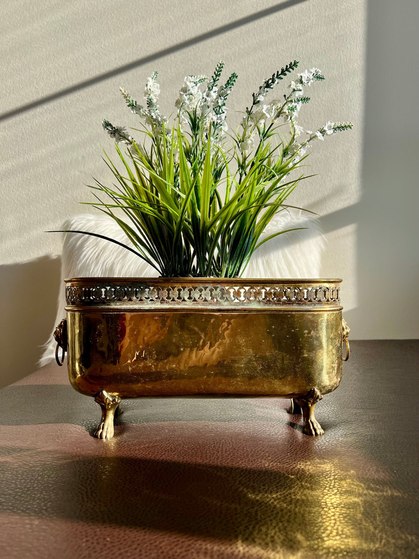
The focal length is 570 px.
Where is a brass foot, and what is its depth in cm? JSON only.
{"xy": [106, 414], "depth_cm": 57.3}
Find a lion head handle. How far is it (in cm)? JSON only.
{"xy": [61, 340], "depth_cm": 59.2}
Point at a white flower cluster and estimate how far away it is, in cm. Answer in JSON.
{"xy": [276, 110], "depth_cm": 58.7}
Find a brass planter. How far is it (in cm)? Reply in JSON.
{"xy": [203, 340], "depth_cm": 55.1}
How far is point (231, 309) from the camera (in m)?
0.553
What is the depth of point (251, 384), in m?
0.554
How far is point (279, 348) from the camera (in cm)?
55.6
